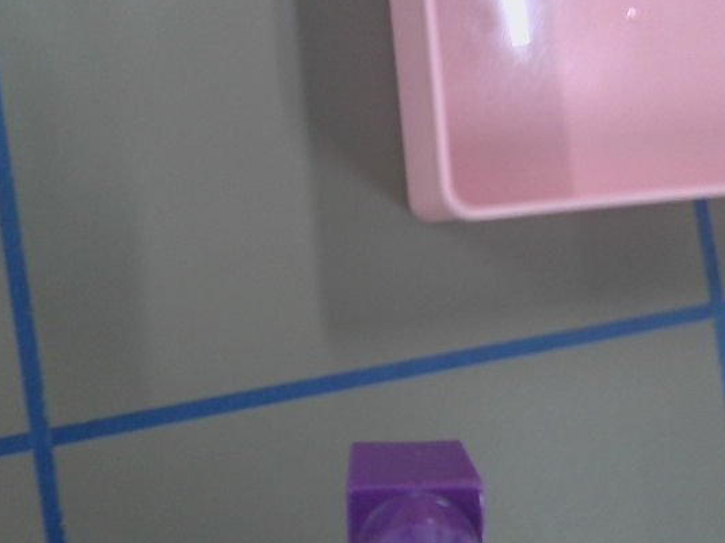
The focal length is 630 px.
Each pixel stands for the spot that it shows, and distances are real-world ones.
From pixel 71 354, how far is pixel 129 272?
0.170 ft

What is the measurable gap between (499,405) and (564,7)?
0.245 m

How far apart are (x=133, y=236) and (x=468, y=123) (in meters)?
0.201

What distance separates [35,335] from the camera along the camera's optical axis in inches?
13.10

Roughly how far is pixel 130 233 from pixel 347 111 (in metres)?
0.138

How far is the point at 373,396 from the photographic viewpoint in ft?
1.179

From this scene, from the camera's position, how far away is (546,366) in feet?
1.234

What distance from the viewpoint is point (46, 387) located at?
1.092ft

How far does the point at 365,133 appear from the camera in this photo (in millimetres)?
364

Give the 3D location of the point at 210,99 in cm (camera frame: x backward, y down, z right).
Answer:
(-35.2, -9.6, -8.4)

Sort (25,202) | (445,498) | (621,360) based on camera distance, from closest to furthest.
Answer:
(445,498) < (25,202) < (621,360)

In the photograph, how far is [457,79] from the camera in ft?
1.222

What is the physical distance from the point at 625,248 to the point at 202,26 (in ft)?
0.922

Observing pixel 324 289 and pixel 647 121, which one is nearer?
pixel 324 289

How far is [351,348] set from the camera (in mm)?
358

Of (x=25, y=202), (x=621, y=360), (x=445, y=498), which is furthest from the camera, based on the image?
(x=621, y=360)

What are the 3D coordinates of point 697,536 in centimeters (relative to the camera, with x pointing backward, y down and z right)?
(-38.7, 16.5, 20.8)

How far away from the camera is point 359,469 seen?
18.3cm

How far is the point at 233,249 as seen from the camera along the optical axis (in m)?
0.351

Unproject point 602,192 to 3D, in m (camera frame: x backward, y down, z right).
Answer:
(-0.383, -0.048, 0.147)

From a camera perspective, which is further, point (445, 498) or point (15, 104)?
point (15, 104)

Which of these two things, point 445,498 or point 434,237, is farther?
point 434,237

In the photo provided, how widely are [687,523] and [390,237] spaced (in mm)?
256
